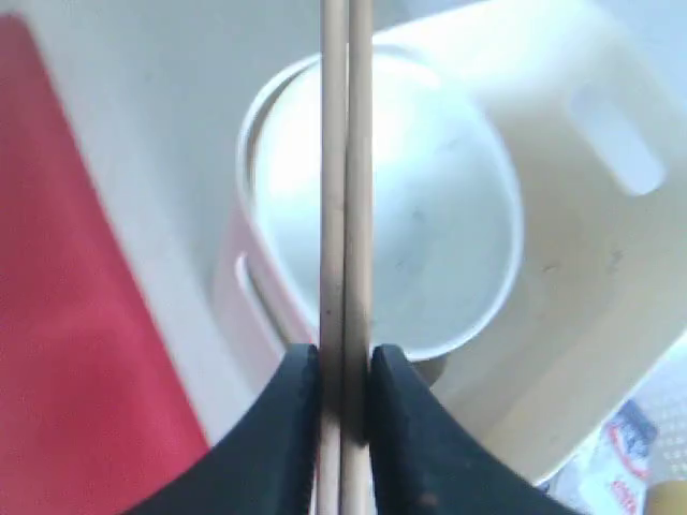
Tell me the distance between the camera and the spot at [185, 282]. Report lengths in cm.
about 30.9 centimeters
What margin of depth does the spot at [661, 147] have over the spot at [283, 347] in cm?
about 9.4 centimeters
i need the depth for the spot at [247, 399]
Report lengths in cm.
about 29.5 centimeters
what depth is the spot at [91, 167] at
Report lengths in cm.
about 31.6 centimeters
Estimate the real-world distance between the spot at [283, 347] and the spot at [257, 500]. Report lengths in cm.
about 14.6 centimeters
How far away from the viewer does the spot at [595, 168] sit in cm?
about 33.8 centimeters
